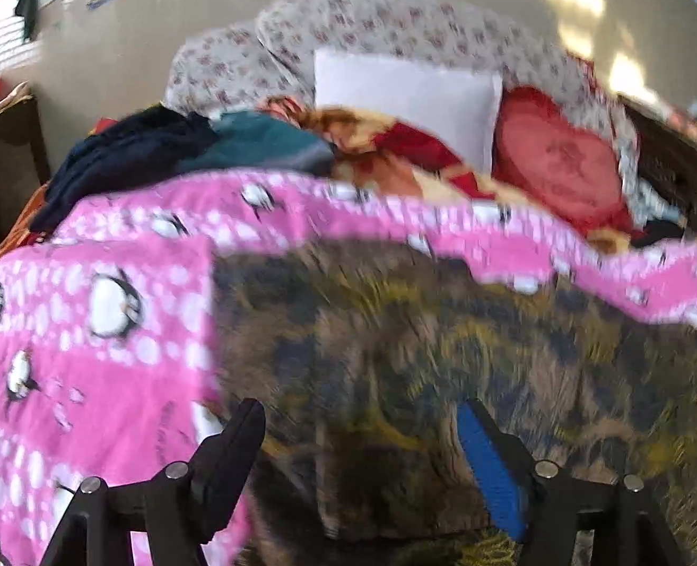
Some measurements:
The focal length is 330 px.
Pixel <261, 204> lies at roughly 319 mm from the camera.
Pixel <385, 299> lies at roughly 168 mm from the camera.
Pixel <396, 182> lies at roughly 505 mm from the camera.
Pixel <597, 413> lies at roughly 142 mm from the camera.
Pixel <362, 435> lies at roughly 136 mm from the camera.
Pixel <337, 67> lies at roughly 578 mm from the camera.
